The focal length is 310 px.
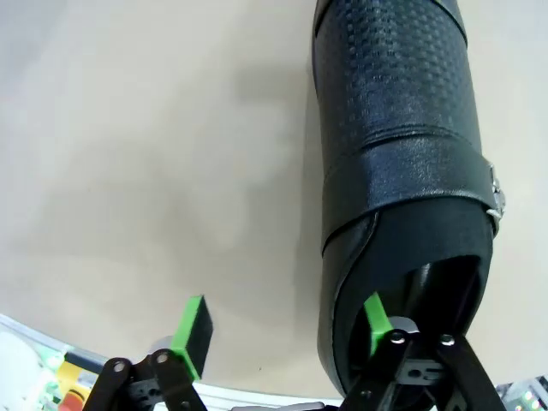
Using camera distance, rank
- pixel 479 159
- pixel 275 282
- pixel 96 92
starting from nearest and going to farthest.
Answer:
pixel 479 159
pixel 96 92
pixel 275 282

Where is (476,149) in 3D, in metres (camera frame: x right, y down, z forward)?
(0.086, -0.026, 0.112)

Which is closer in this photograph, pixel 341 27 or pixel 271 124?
pixel 341 27

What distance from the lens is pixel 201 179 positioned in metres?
0.18

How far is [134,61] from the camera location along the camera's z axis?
0.15m

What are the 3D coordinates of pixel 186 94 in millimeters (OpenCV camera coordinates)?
(-49, -65, 162)

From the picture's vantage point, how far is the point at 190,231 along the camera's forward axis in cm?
18.8

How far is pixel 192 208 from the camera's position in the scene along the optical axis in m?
0.18

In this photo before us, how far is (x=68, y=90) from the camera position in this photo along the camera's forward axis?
15.6cm

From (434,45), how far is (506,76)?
0.341 feet

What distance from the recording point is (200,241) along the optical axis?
7.50 inches

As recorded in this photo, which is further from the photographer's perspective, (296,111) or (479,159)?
(296,111)

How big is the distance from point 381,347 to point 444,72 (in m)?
0.11

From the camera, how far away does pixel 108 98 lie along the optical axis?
160 mm

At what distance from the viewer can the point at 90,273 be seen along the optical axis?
0.20 metres

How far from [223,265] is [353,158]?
117 mm

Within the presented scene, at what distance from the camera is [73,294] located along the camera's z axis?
20.3 cm

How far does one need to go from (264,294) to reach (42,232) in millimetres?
172

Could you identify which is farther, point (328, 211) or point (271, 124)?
point (271, 124)

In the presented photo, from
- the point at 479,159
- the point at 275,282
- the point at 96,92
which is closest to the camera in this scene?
the point at 479,159

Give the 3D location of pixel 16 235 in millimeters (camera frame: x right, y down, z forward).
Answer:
(-206, 20, 187)

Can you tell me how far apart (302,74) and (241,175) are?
0.222 feet
